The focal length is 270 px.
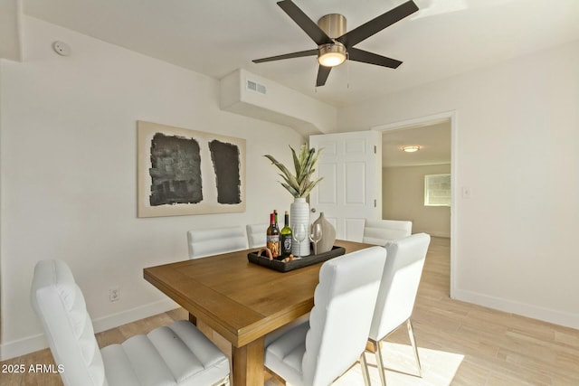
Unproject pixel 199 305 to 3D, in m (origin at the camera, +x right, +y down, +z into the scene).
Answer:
(-0.36, 0.45, 1.07)

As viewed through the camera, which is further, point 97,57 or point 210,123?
point 210,123

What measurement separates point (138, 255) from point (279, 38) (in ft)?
7.80

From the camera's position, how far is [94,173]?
2303 millimetres

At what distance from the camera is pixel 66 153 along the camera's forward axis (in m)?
2.17

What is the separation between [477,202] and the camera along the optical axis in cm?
289

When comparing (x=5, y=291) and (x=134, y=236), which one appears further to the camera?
(x=134, y=236)

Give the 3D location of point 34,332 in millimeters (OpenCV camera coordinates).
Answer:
(-1934, 1058, 2018)

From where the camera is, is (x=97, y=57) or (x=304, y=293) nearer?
(x=304, y=293)

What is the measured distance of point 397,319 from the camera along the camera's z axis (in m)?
1.53

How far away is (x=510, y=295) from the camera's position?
268 cm

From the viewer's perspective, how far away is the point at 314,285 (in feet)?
4.25

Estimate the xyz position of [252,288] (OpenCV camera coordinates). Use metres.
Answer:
(-0.17, 0.45, 1.24)

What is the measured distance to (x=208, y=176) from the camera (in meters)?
3.00

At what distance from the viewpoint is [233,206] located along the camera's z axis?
10.6 feet

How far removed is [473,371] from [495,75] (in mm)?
2771

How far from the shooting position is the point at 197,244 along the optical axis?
1958mm

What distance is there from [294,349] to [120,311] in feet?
6.57

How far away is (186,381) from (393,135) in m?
4.95

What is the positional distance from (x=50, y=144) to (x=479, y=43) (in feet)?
12.3

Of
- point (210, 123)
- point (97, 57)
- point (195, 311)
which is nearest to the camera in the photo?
point (195, 311)

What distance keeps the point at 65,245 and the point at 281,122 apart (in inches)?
107

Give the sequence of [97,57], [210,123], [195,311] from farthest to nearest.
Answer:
[210,123], [97,57], [195,311]
